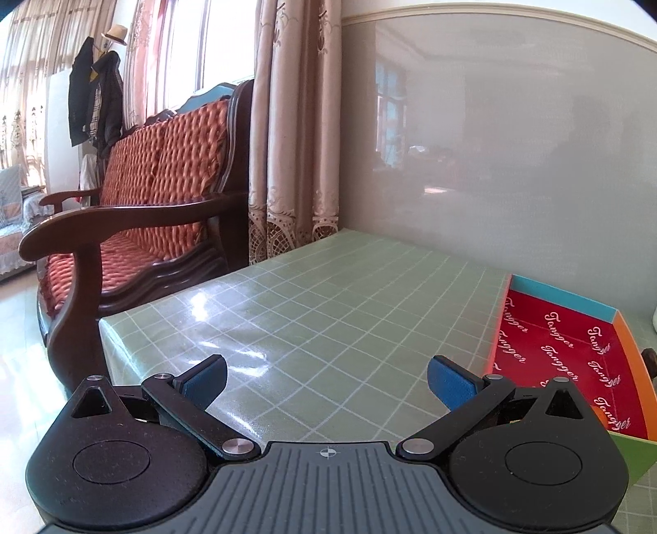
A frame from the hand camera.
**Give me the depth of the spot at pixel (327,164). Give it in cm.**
64.1 cm

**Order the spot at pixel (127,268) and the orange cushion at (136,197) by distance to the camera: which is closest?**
the spot at pixel (127,268)

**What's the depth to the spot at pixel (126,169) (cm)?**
120.6 cm

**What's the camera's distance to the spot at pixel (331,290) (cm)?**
40.2 cm

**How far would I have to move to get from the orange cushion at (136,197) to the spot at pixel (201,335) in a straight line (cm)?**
113.5 cm

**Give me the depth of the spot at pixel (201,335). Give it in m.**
0.292 m

